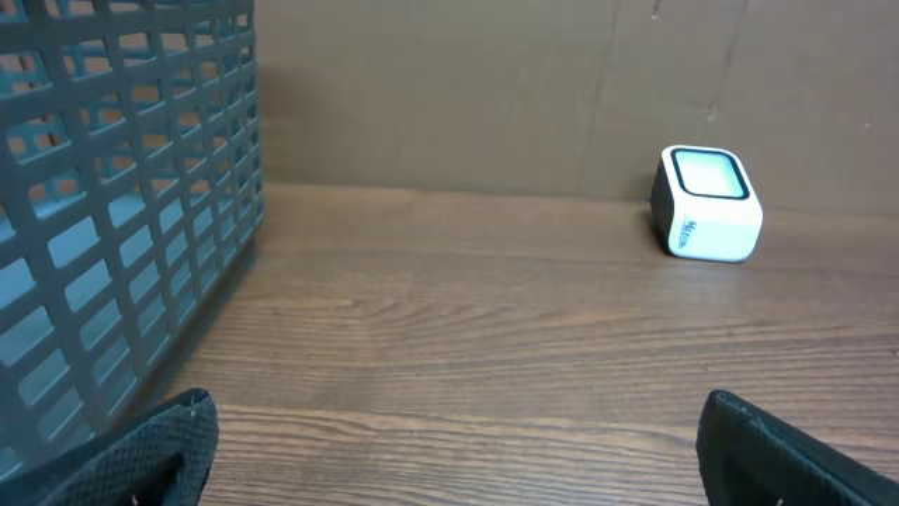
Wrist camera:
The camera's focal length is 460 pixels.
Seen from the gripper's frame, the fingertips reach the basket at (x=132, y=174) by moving 16 cm left, 1 cm up and 15 cm forward.
